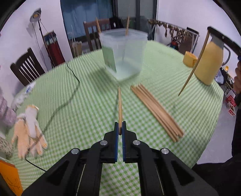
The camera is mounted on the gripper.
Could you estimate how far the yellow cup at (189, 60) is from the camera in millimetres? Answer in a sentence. It's roughly 429 millimetres from the lens.
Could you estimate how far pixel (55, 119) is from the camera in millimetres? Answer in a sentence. It's roughly 263 millimetres from the lens.
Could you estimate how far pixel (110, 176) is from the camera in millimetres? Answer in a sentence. It's roughly 168 millimetres from the lens.
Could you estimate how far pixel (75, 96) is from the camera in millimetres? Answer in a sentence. It's roughly 322 millimetres from the lens.
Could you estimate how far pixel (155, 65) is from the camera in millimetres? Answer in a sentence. It's roughly 430 millimetres from the lens.
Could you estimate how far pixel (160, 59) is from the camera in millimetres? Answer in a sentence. It's roughly 481 millimetres from the lens.
